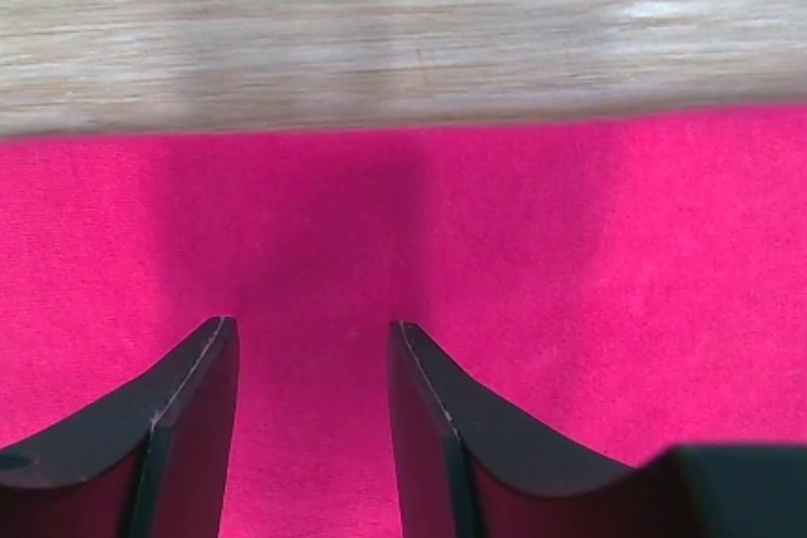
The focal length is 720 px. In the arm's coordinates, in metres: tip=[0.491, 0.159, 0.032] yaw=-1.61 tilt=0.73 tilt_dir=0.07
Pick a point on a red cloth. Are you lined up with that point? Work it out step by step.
Red cloth: pixel (657, 282)
Spot straight below the gripper: (313, 329)
Error right in the image ~ 0.074 m
Error up in the image ~ 0.012 m
Image right, in the arm's axes = (cos(yaw), sin(yaw)) = (cos(-1.61), sin(-1.61)) = (-0.039, -0.999)
Image up, in the arm's axes = (-sin(yaw), cos(yaw)) = (0.999, -0.039)
Move = error right * image right + error up * image up = 0.074 * (-0.039, -0.999) + 0.012 * (0.999, -0.039) = (0.009, -0.074) m
Goal = tip + move = (0.491, 0.159) + (0.009, -0.074) = (0.500, 0.085) m
Distance to move = sqrt(0.009**2 + (-0.074)**2) = 0.075 m
Lined up (within 0.02 m)? 0.075 >= 0.02, so no
